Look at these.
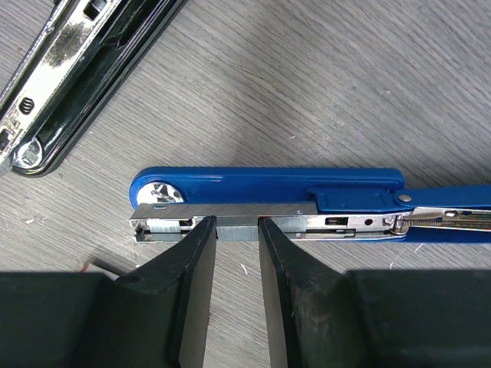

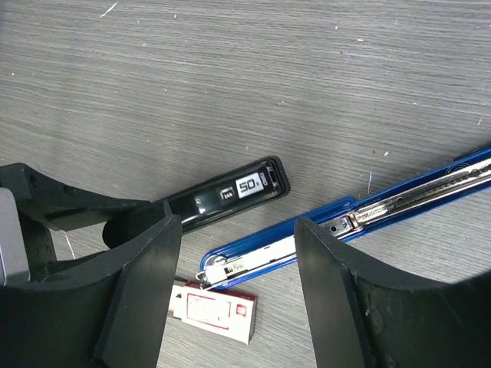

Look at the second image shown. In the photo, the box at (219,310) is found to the left of the gripper.
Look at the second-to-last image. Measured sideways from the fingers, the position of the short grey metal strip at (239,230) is 0.1 centimetres right.
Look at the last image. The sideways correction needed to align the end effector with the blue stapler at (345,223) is 7.8 centimetres right.
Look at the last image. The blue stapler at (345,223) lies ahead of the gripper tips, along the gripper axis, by 3.8 centimetres.
